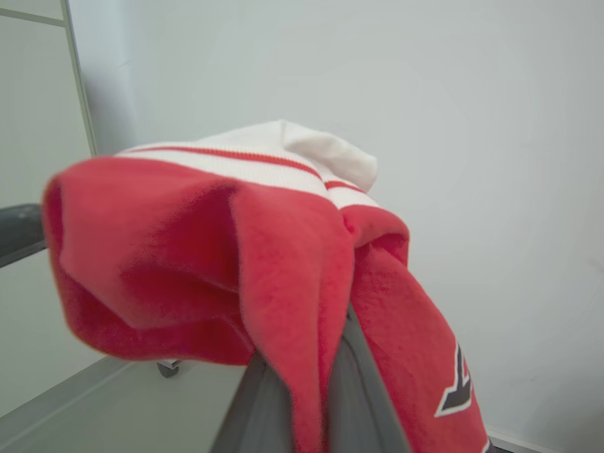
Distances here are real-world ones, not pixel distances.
A straight line from point [421, 19] to point [66, 64] would be 78.1 cm long.
Seen from the camera, point [33, 68] lies at a depth of 67.6 cm.
In camera coordinates, point [66, 64] has a depth of 73.6 cm.
